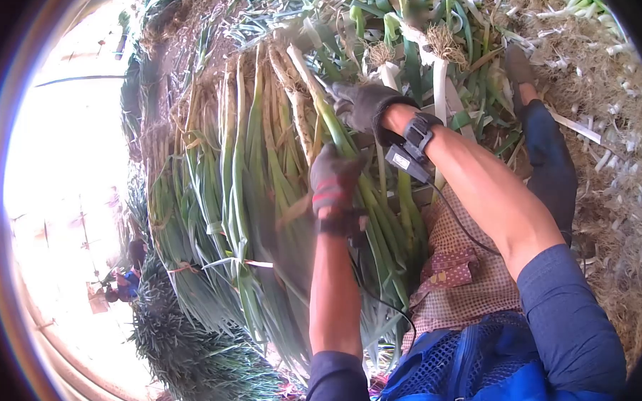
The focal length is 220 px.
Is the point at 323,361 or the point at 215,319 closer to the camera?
the point at 323,361

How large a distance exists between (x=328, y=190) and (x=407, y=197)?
0.626ft

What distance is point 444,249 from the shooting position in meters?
0.341

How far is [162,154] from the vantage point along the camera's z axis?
695 millimetres

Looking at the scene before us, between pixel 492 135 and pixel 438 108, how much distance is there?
0.435m

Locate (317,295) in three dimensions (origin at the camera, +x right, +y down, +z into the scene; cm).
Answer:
(-0.8, 13.7, 29.3)

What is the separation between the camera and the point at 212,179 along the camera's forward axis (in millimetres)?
554

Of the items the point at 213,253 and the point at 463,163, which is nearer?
the point at 463,163

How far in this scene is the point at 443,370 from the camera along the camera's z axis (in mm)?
165

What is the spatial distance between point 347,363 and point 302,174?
0.379 meters

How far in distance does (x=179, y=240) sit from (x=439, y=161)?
848 mm

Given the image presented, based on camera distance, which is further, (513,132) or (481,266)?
(513,132)

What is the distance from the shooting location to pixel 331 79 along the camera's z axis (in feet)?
1.540

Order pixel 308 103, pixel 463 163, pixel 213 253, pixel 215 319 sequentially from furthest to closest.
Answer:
1. pixel 215 319
2. pixel 213 253
3. pixel 308 103
4. pixel 463 163

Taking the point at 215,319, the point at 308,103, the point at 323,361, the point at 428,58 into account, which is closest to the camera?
the point at 323,361

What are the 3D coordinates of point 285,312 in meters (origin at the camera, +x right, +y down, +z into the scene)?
(-0.092, 0.273, 0.482)

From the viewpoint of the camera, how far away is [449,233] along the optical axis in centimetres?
33.5

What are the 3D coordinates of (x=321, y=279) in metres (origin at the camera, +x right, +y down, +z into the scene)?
(-0.001, 0.114, 0.302)

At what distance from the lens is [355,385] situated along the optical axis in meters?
0.209

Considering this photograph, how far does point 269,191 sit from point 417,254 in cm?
36.9

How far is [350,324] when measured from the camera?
26.8cm

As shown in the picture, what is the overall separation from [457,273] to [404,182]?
0.706ft

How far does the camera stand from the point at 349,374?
218mm
